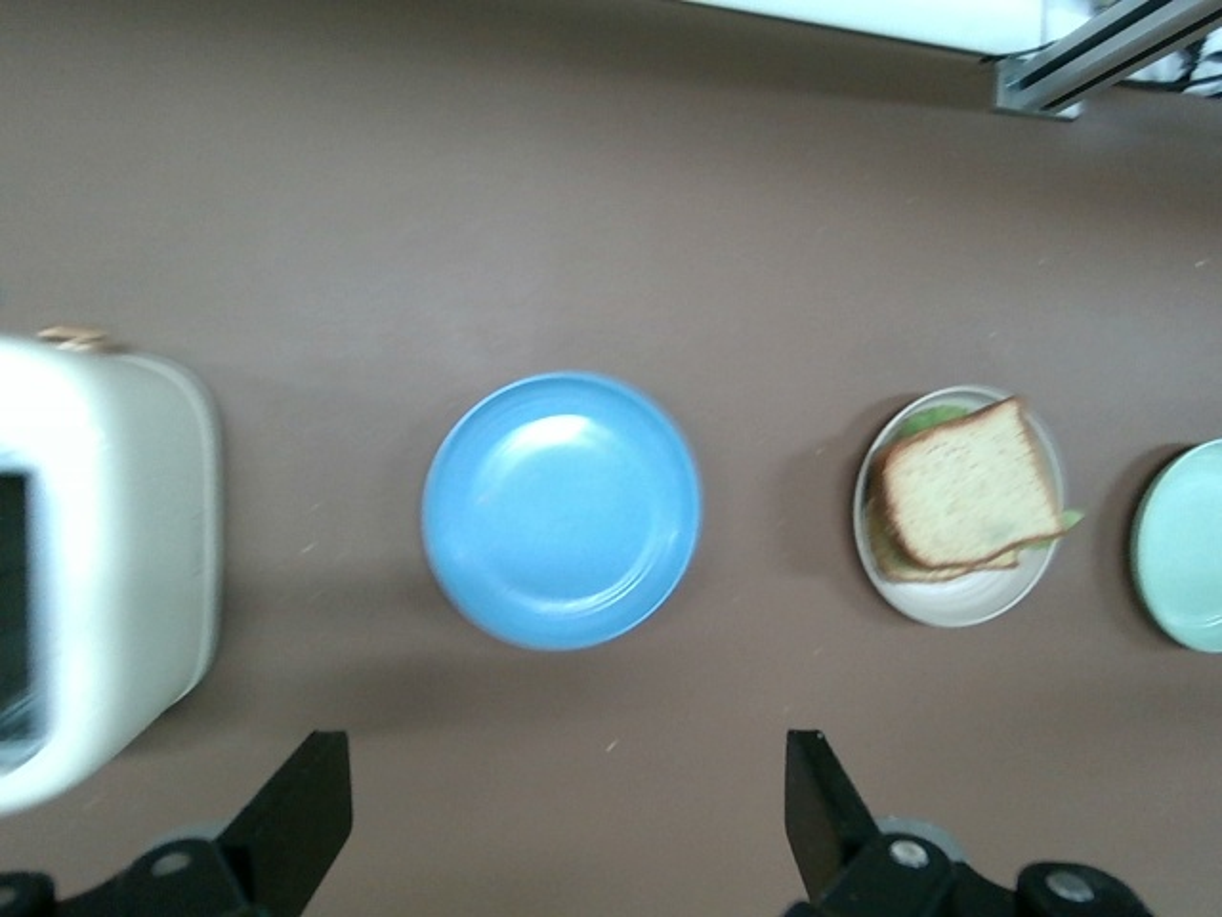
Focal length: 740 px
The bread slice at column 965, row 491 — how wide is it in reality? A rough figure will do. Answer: 13 cm
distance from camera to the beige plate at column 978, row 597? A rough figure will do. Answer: 64 cm
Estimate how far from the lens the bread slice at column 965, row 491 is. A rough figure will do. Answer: 56 cm
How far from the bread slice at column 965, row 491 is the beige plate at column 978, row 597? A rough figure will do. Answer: 13 cm
